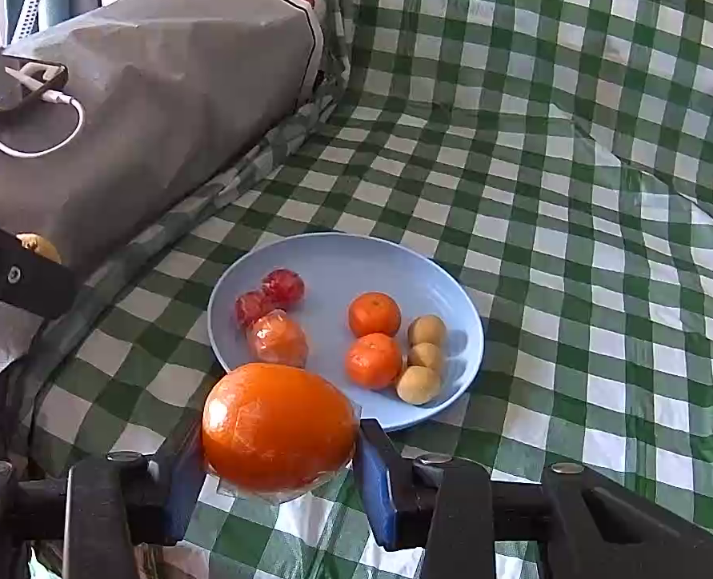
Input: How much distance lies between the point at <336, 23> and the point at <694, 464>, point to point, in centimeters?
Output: 61.2 centimeters.
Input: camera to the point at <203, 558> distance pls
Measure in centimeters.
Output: 30.8 centimeters.
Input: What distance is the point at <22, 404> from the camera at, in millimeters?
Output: 343 millimeters.
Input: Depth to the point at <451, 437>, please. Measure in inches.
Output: 15.0 inches.
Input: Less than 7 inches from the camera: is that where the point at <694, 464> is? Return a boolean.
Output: False
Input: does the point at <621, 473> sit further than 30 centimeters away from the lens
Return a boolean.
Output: True
